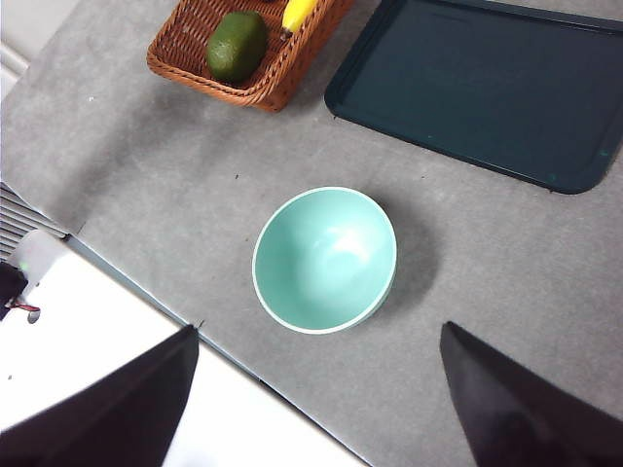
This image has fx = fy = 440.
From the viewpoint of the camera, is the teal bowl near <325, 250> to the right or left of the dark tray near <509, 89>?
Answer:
left
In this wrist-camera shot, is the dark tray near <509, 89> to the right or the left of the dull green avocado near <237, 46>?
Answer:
right
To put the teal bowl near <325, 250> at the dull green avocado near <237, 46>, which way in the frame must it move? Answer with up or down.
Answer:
up
